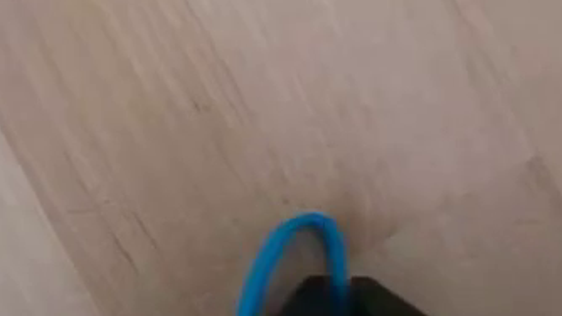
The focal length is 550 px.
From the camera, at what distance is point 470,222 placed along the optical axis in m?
0.10

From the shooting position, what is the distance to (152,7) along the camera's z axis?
11.1cm

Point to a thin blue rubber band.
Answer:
(283, 266)

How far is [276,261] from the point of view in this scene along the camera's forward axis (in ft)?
0.35

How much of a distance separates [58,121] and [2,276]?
3.2 cm

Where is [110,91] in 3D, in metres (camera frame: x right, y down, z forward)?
(-0.033, -0.013, 0.110)

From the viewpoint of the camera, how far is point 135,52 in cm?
11.0

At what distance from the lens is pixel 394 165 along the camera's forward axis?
0.11m

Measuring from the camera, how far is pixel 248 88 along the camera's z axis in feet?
0.36

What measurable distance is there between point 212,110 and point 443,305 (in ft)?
0.19

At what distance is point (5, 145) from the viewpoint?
0.11 m

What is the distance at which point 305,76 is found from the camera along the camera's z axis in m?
0.11

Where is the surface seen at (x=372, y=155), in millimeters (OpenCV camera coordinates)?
(18, 0, 107)

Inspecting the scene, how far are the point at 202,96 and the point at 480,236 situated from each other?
61mm
